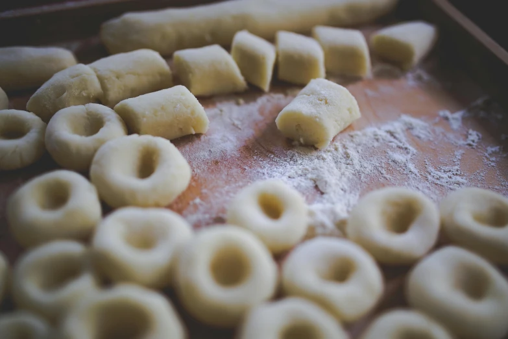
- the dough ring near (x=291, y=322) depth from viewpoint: 17.6 centimetres
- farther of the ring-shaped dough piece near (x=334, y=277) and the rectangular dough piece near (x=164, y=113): the rectangular dough piece
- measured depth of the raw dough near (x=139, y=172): 22.3 centimetres
